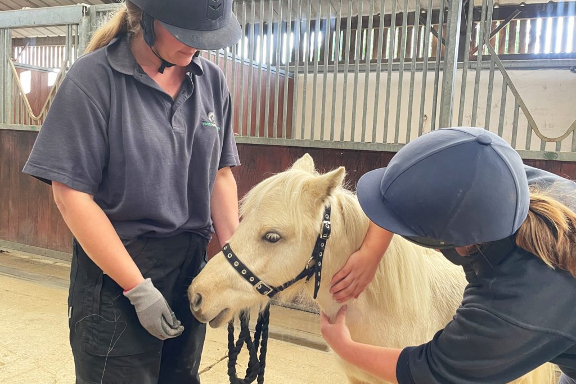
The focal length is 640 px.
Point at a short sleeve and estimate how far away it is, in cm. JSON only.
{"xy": [71, 141], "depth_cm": 130.6}
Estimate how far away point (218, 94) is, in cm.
160.1
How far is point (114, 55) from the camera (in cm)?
138.8
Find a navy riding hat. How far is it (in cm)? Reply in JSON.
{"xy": [450, 189], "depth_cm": 114.9}
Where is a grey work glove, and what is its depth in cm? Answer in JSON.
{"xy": [153, 311], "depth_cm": 136.9}
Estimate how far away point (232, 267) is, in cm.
147.8
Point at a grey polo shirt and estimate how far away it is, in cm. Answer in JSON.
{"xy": [139, 142], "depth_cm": 137.0}
